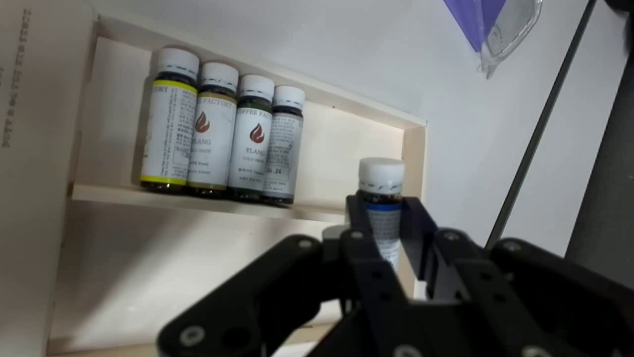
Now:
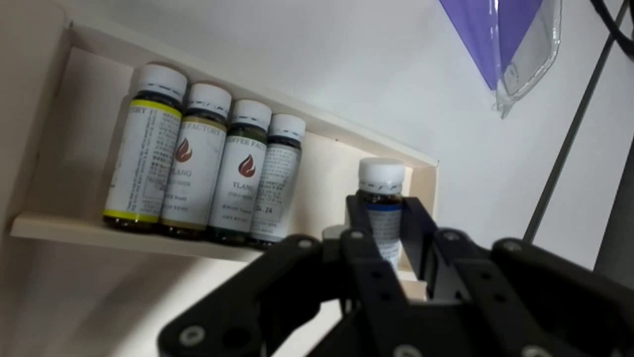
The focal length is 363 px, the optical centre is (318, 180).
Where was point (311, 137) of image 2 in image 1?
[310, 105]
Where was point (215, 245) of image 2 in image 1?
[234, 203]
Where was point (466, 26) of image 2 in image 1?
out of view
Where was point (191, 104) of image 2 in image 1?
[204, 81]
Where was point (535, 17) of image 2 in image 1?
out of view
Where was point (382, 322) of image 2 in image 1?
on the gripper
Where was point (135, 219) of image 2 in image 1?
[167, 182]
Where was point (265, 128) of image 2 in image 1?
[270, 99]
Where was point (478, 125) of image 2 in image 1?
[464, 86]
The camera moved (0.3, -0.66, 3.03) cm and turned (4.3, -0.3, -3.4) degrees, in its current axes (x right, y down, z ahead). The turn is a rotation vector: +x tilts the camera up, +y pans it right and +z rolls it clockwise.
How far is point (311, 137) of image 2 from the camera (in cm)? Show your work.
Match in image 1: (310, 105)
Lens distortion: small
With the camera's turn undone = (310, 105) rotated by (-4.3, 0.3, 3.4) degrees = (316, 133)
Shift in x = 316 - 311 = 5 px, too small to triangulate
Depth ≈ 25.1 cm
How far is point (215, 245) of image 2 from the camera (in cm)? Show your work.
Match in image 1: (234, 203)
Lens distortion: small
With the camera's turn undone = (234, 203) rotated by (-4.3, 0.3, 3.4) degrees = (233, 225)
Shift in y = 225 - 245 = -20 px
Pixels from centre = 225 - 180 = 45 px
Depth = (focal length · move down - pixels from centre · move ahead) / shift = (363 · (-0.66) - 45 · 3.03) / (-20) = (-239.58 - 136.35) / (-20) = -375.93 / (-20) = 18.8 cm
